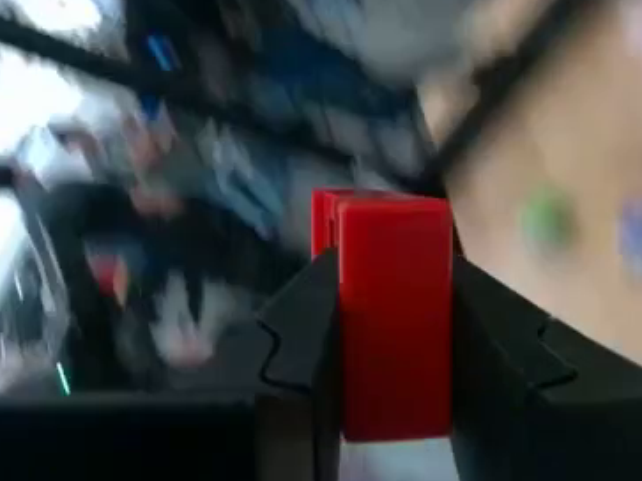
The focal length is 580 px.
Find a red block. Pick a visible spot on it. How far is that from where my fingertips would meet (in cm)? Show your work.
Where the fingertips would meet: at (392, 271), depth ≈ 10.9 cm
Red block: at (388, 230), depth ≈ 8.1 cm
Forward = object depth - fingertip depth = 8.1 - 10.9 = -2.8 cm
Right of the fingertips ≈ -0.3 cm
Down from the fingertips ≈ -1.0 cm
Total distance = sqrt(forward^2 + right^2 + down^2) = sqrt((-2.8)^2 + (-0.3)^2 + (-1.0)^2) = 3.0 cm
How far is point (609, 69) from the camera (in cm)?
48.6
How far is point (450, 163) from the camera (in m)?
0.67
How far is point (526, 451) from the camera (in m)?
0.06
